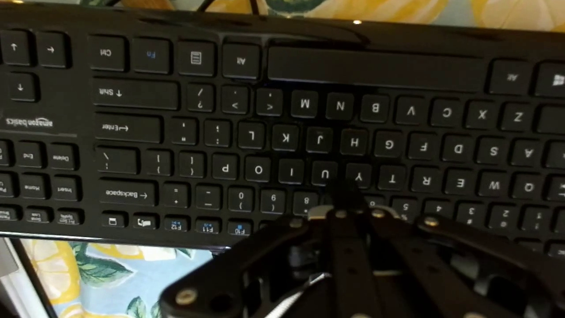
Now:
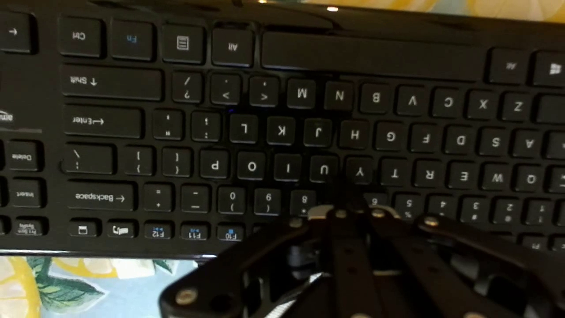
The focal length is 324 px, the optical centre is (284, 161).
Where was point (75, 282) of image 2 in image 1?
[108, 261]
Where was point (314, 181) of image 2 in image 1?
[316, 184]
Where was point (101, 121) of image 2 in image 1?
[126, 127]
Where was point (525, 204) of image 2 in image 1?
[522, 211]
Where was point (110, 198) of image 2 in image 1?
[135, 194]
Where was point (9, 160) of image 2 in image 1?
[50, 160]
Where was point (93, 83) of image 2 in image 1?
[119, 94]
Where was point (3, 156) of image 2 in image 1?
[46, 157]
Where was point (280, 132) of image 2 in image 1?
[285, 139]
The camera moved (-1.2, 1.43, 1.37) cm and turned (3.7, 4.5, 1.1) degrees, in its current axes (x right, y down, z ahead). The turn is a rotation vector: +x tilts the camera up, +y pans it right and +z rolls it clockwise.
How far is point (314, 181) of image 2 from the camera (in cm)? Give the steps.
Same point in image 1: (316, 184)
Lens distortion: small
With the camera's turn undone = (316, 184) rotated by (-3.7, -4.5, -1.1) degrees = (291, 205)
Shift in y = 205 - 181 = 24 px
Pixels from centre = 205 - 161 = 44 px
Depth = (focal length * move down - pixels from centre * move ahead) / shift = (324 * 1.43 - 44 * 1.37) / 24 = (463.32 - 60.28) / 24 = 403.04 / 24 = 16.8 cm
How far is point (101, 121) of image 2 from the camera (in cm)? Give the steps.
Same point in image 1: (126, 127)
Lens distortion: small
With the camera's turn undone = (126, 127) rotated by (-3.7, -4.5, -1.1) degrees = (94, 150)
Shift in y = 150 - 121 = 29 px
Pixels from centre = 150 - 161 = -11 px
Depth = (focal length * move down - pixels from centre * move ahead) / shift = (324 * 1.43 - (-11) * 1.37) / 29 = (463.32 - (-15.07)) / 29 = 478.39 / 29 = 16.5 cm
